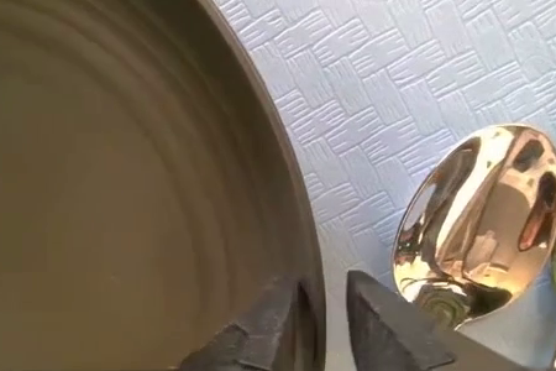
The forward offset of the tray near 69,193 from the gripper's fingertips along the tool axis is 3 cm.
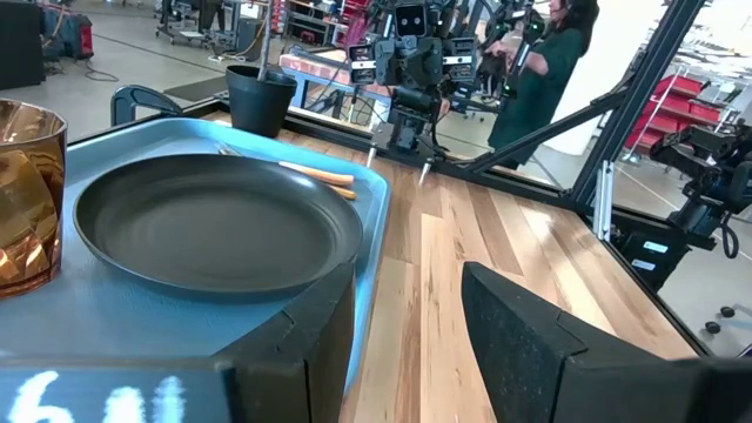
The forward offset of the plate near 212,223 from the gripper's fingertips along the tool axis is 27 cm.
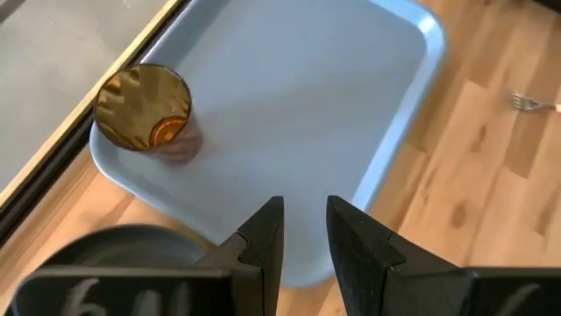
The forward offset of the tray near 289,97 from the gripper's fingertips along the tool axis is 31 cm.
